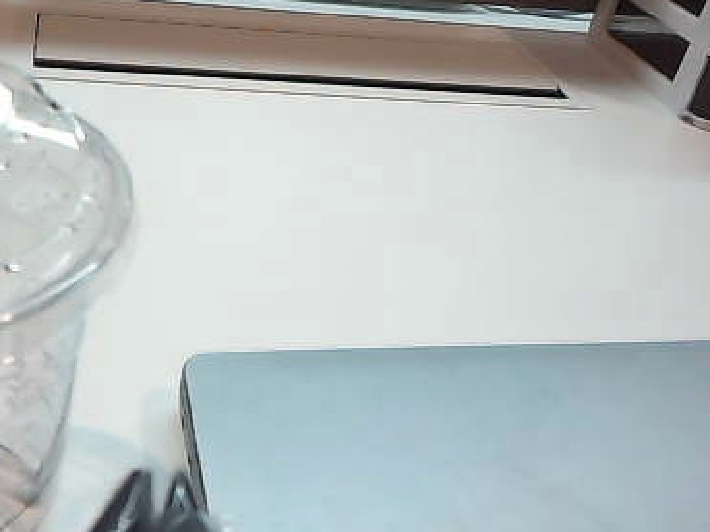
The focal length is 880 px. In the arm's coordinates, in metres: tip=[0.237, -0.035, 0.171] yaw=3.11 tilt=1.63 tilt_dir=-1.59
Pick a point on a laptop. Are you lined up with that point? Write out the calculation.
Laptop: pixel (519, 472)
Going straight down, the gripper lands: below the picture
Gap right in the picture ~ 0.114 m
Gap up in the picture ~ 0.149 m
Picture right, in the arm's axes = (cos(yaw), sin(yaw)) = (cos(3.11), sin(3.11)) = (-1.000, 0.032)
Picture up, in the arm's axes = (-sin(yaw), cos(yaw)) = (-0.032, -1.000)
Move = gap right * picture right + gap up * picture up = 0.114 * (-1.000, 0.032) + 0.149 * (-0.032, -1.000) = (-0.119, -0.145) m
Goal = tip + move = (0.237, -0.035) + (-0.119, -0.145) = (0.118, -0.180) m
Distance to move = sqrt((-0.119)**2 + (-0.145)**2) = 0.188 m
Lined up (within 0.02 m)? 0.188 >= 0.02, so no
